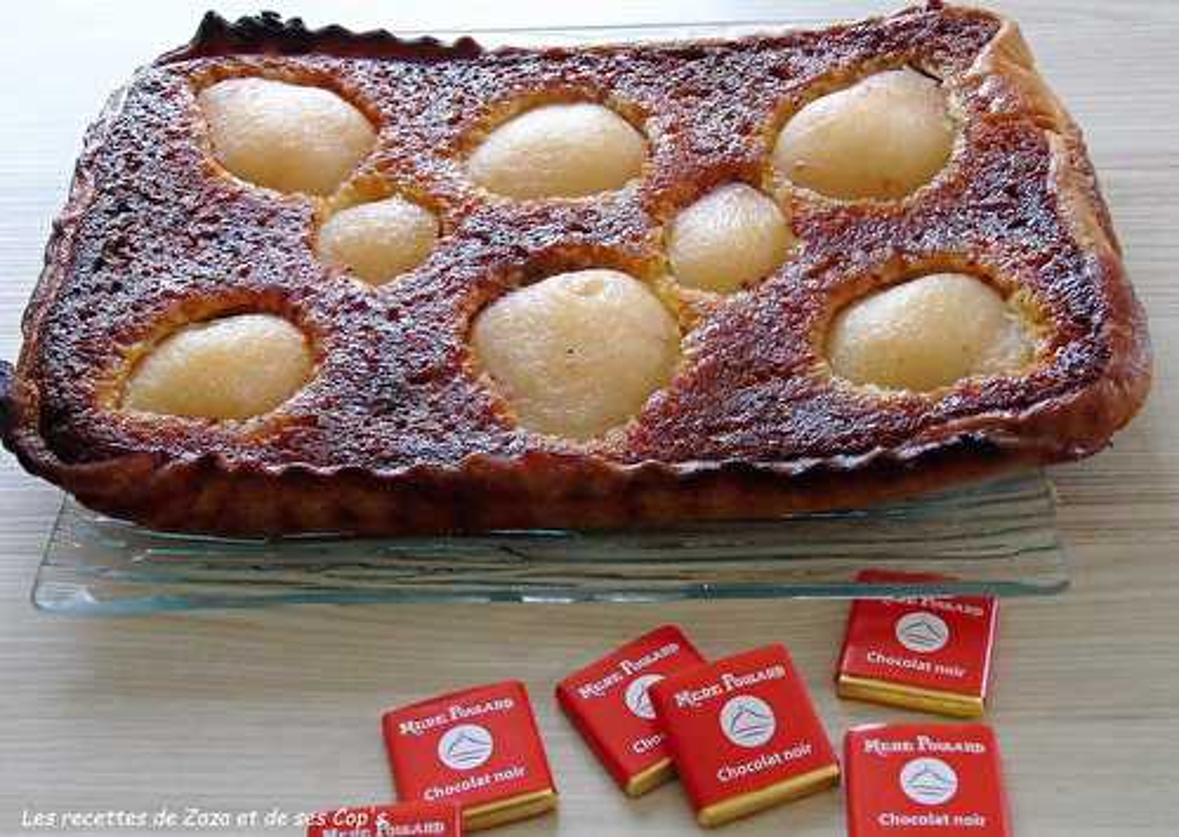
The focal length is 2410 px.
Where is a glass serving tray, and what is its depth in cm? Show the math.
Location: (564, 557)
Endpoints: (48, 557), (1052, 501)
Size in the image = sqrt((1052 - 48)^2 + (557 - 501)^2) = 1006 px
Real size ≈ 26.2 cm
Distance from the camera = focal length * real size / size in the image = 2410 * 26.2 / 1006 = 62.8 cm
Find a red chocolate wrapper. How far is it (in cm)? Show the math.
Location: (743, 734)
Endpoints: (673, 675), (814, 791)
Size in the image = sqrt((814 - 673)^2 + (791 - 675)^2) = 183 px
Real size ≈ 4.5 cm
Distance from the camera = focal length * real size / size in the image = 2410 * 4.5 / 183 = 59.3 cm
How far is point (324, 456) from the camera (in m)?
0.636
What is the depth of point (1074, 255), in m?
0.663
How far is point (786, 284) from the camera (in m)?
0.671
